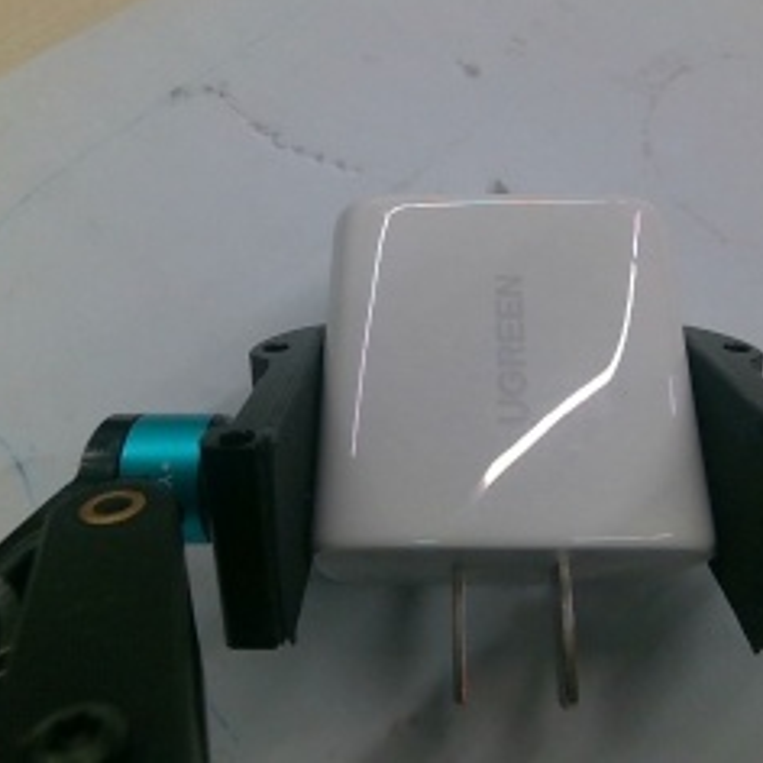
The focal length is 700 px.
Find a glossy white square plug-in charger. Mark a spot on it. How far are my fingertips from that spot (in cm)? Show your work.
Where the fingertips would meet: pixel (500, 415), depth ≈ 11.2 cm
Glossy white square plug-in charger: pixel (515, 463), depth ≈ 8.6 cm
Ahead = object depth − fingertip depth = 8.6 − 11.2 = -2.6 cm
Right of the fingertips ≈ -0.1 cm
Down from the fingertips ≈ 0.4 cm
Straight-line distance = √(ahead² + right² + down²) = √((-2.6)² + (-0.1)² + 0.4²) = 2.6 cm
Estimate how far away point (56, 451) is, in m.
0.11
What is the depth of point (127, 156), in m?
0.13
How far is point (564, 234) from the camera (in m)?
0.10
